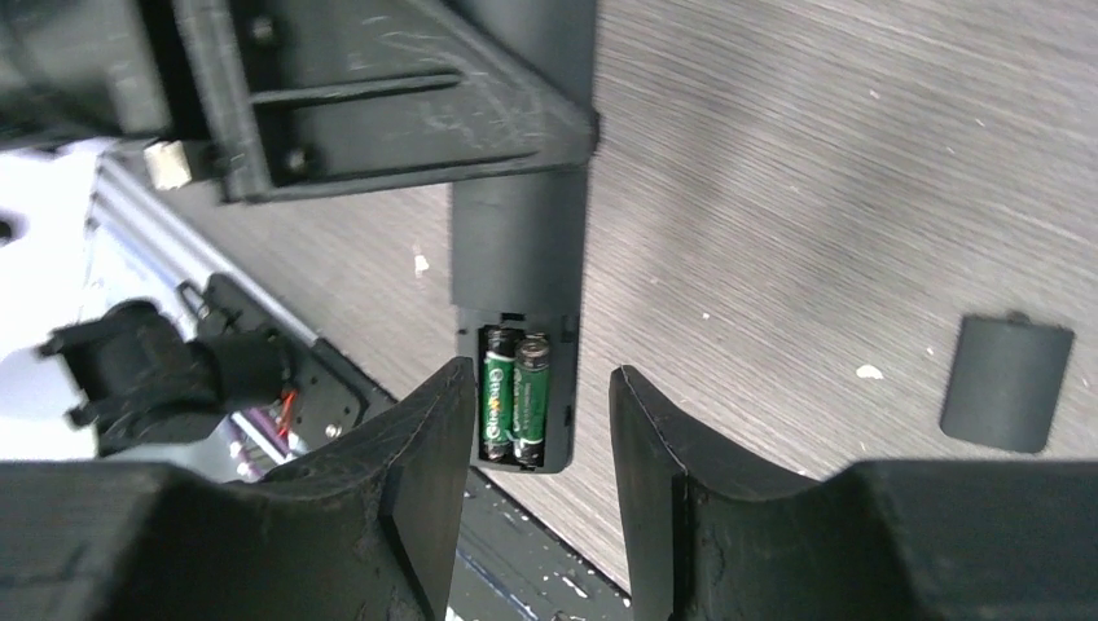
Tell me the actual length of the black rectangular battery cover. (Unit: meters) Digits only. 0.058
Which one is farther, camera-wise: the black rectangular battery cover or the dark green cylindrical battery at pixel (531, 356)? black rectangular battery cover
